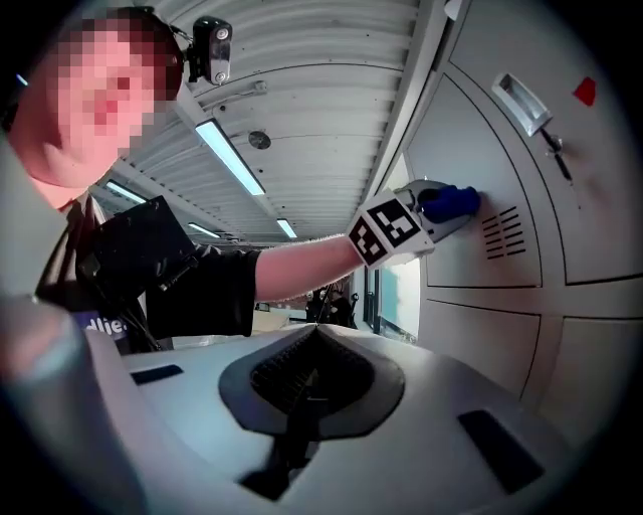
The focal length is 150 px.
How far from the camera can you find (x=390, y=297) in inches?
89.16

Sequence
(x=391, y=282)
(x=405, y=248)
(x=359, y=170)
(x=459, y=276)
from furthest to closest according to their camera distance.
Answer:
1. (x=391, y=282)
2. (x=359, y=170)
3. (x=459, y=276)
4. (x=405, y=248)

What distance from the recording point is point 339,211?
10.142 ft

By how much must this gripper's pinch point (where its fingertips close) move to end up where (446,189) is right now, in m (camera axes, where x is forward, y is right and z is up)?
(0.075, 0.199, 0.150)

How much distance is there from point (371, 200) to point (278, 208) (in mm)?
3146

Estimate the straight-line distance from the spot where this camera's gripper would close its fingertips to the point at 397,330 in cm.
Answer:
232.9

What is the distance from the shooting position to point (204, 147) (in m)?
1.38

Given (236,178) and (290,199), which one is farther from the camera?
(290,199)

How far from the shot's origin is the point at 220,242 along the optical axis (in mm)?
4512

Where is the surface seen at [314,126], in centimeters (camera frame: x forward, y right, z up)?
(126.7, -5.2, 128.1)

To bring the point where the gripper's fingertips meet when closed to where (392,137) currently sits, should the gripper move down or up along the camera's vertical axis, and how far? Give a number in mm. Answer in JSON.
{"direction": "up", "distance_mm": 1142}

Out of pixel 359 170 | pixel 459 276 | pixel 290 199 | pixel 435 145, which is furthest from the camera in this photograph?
pixel 290 199

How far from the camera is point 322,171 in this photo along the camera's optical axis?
6.430 feet

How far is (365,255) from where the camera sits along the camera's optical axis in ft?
0.64

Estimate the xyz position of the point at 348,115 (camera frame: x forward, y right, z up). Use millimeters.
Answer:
(1124, 263, 1300)

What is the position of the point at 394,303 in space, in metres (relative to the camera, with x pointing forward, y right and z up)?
(2.083, 1.109, -0.743)

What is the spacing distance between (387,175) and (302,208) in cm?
180.4

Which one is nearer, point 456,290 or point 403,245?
point 403,245

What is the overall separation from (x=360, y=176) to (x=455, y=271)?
2140 mm

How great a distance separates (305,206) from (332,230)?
1374 mm

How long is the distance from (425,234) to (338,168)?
6.796ft

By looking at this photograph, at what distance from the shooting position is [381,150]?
1428mm

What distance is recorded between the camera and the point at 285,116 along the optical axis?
3.746 feet

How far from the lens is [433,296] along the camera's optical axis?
0.955 feet

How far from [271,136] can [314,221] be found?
7.719 ft

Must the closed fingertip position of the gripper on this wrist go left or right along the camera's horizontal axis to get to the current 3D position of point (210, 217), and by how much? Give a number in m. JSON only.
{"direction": "left", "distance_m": 2.768}
